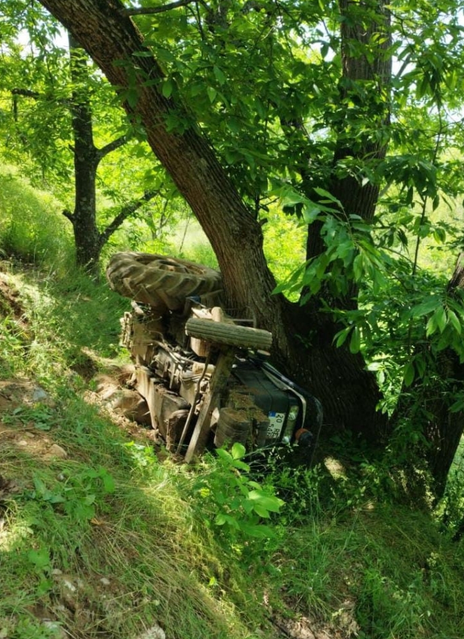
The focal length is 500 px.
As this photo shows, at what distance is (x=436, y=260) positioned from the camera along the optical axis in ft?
28.9

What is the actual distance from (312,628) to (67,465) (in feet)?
5.68

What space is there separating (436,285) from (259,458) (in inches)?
77.4

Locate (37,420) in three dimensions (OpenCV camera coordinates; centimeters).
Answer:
(-129, 67, 332)

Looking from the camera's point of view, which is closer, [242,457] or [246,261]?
[242,457]

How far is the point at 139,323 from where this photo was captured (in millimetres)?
5502

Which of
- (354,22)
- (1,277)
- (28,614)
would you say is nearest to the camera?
(28,614)

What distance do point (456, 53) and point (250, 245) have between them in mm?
2090

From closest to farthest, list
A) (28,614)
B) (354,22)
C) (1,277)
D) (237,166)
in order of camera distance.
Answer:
(28,614) < (354,22) < (237,166) < (1,277)

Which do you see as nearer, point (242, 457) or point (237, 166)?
point (242, 457)

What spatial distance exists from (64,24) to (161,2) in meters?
1.07

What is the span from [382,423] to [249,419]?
2063mm

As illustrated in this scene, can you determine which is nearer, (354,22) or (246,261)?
(354,22)

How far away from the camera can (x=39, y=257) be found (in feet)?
26.3

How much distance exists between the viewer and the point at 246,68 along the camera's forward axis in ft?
12.9

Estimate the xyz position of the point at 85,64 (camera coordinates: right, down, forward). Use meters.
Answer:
(-2.24, -3.88, 7.84)

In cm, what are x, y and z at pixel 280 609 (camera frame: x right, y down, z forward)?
(28, 171, 291)

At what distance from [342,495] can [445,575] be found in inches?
37.6

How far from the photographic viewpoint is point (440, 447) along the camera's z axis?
4.59m

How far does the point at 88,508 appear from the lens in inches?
100

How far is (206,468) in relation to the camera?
11.7 ft

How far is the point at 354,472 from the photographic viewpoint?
4.55 metres

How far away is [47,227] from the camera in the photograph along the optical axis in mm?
9232
